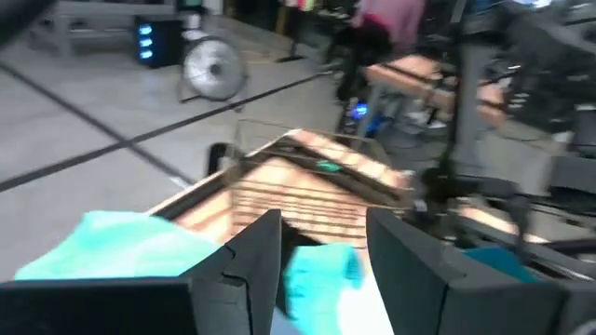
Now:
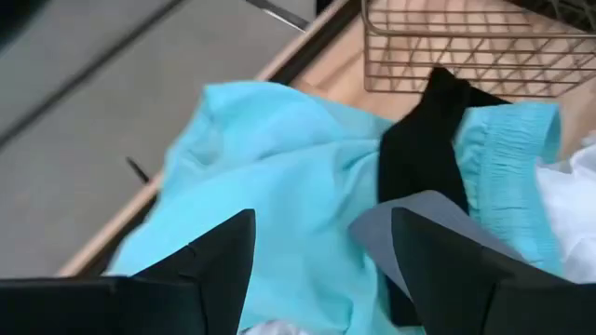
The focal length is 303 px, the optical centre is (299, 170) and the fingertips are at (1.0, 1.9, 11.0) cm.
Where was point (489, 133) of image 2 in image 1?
[310, 264]
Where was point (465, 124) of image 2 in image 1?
[294, 258]
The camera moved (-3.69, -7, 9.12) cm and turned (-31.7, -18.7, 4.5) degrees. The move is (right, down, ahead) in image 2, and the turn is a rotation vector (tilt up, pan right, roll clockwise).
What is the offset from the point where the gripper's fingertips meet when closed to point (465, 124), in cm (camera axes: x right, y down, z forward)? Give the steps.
In image 1: (294, 258)
Lens distortion: small
Corrected for the turn = (294, 258) rotated by (31.7, 18.7, -4.5) degrees = (399, 80)
Shift in x = 399 - 465 = -66 px
Pixels from centre = 399 - 299 = 100 px
Depth = (focal length * move right - pixels from centre * move ahead) / shift = (303 * (-3.69) - 100 * 9.12) / (-66) = (-1118.07 - 912) / (-66) = -2030.07 / (-66) = 30.8 cm
Right of the camera = (x - centre x) * depth / focal length = (465 - 299) * 30.8 / 303 = 16.9 cm
Down from the camera = (y - centre y) * depth / focal length = (124 - 170) * 30.8 / 303 = -4.7 cm
Offset = (right, down, depth) - fingertips = (16.9, -4.7, 30.8) - (1.0, 1.9, 11.0) = (15.9, -6.6, 19.8) cm
If I closed now, would that point be between the fingertips? no
